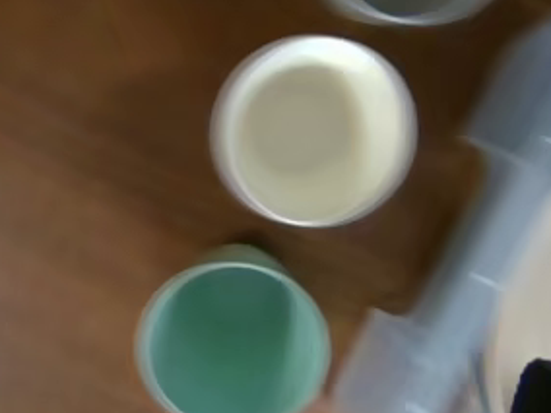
1. What's the depth of the surface at (497,20) in this frame?
Roughly 33.7 cm from the viewpoint.
2. I'm wondering how far the surface at (497,20) is from the surface at (78,382).
Straight line: 30.4 cm.
3. What's the depth to the surface at (216,76)?
Approximately 33.5 cm.
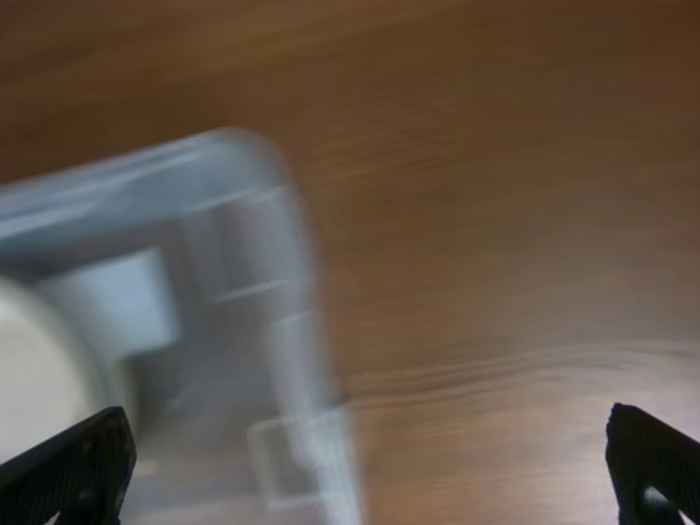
4. What's the depth of the surface at (330,47) in this frame?
Roughly 32.9 cm from the viewpoint.
5. I'm wondering how far the surface at (314,257) is from the surface at (352,114).
Straight line: 10.5 cm.
6. What's the depth to the surface at (516,261)?
Approximately 33.5 cm.
